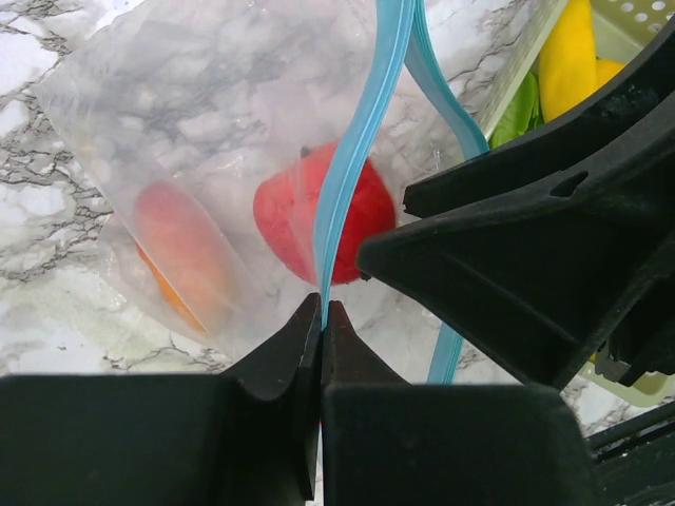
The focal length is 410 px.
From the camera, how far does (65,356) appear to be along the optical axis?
0.322 m

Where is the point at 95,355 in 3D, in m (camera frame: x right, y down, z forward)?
(-0.194, 0.078, 0.324)

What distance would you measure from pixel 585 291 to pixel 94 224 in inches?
13.12

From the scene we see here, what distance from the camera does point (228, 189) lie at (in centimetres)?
32.9

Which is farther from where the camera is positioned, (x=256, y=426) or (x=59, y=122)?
(x=59, y=122)

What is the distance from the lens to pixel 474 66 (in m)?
0.345

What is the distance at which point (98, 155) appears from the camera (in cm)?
31.7

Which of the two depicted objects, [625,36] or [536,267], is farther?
[625,36]

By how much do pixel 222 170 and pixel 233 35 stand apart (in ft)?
0.349

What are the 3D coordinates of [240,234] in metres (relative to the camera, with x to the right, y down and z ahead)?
(-0.079, -0.019, 0.331)

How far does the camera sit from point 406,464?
0.029 m

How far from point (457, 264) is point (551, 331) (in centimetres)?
3.4

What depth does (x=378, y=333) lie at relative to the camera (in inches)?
13.73

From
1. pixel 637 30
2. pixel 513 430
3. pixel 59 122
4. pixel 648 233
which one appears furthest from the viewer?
pixel 637 30

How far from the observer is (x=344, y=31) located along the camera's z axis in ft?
1.090

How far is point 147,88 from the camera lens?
318 millimetres

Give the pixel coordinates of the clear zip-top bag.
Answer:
(158, 96)

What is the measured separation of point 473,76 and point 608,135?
0.235 metres
